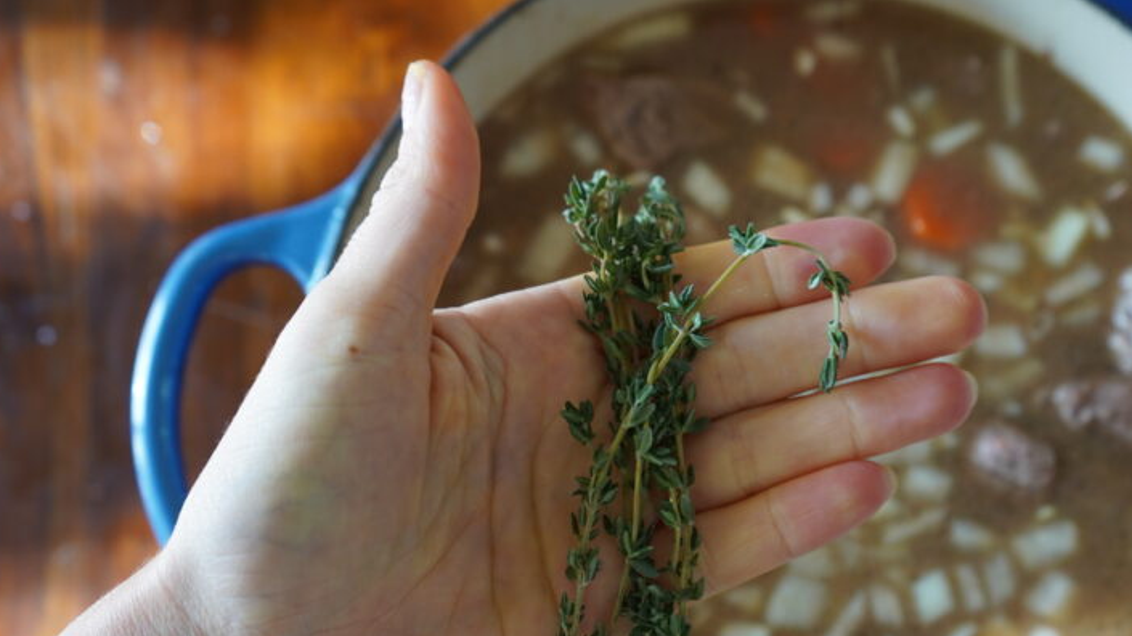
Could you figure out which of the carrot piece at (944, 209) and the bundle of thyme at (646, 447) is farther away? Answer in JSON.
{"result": "carrot piece"}
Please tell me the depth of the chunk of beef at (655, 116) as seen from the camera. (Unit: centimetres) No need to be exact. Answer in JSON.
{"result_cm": 49}
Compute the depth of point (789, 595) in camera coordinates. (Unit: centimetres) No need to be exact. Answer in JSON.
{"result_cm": 48}
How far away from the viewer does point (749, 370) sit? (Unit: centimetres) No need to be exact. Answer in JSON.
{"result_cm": 44}
